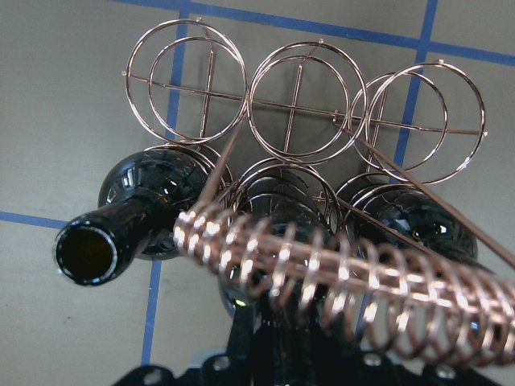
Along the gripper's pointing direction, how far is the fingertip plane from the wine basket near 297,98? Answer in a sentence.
Along the tool axis, the wine basket near 297,98 sits beyond the tool tip by 22.7 cm.
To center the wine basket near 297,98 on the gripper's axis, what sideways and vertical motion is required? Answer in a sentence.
In the tool frame, pointing the fingers straight at the wine basket near 297,98 calls for a shift of 2.5 cm right and 13.3 cm up.
